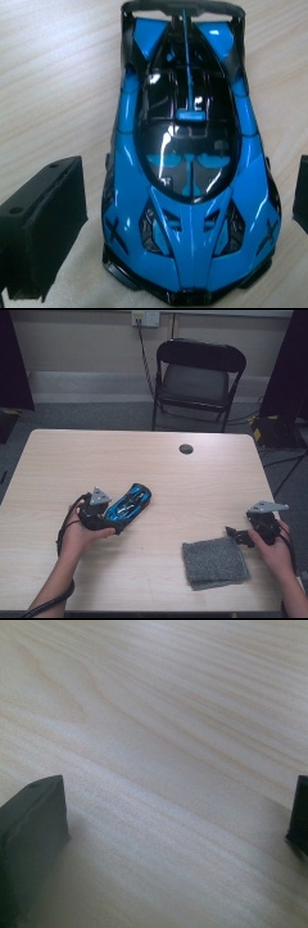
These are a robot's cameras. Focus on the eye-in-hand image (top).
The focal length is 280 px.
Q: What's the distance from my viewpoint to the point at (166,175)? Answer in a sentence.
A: The image puts the point at (166,175) at a depth of 10.8 cm.
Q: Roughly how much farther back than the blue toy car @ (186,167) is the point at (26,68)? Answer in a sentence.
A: The distance from the camera to the point at (26,68) minus the distance to the blue toy car @ (186,167) comes out to 6.2 cm.
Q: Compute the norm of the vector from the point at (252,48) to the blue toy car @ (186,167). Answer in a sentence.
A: As the crow flies, the point at (252,48) to the blue toy car @ (186,167) is 12.5 cm.
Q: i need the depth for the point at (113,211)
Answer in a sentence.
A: From the lens, the point at (113,211) is about 10.2 cm away.
